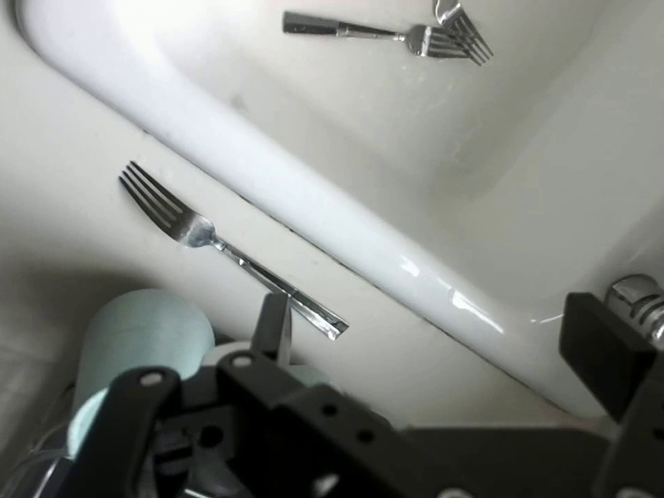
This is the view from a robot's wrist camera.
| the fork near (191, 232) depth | 0.37m. |
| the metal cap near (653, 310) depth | 0.37m. |
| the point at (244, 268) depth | 0.38m. |
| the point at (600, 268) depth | 0.40m. |
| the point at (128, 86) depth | 0.32m. |
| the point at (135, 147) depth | 0.34m. |
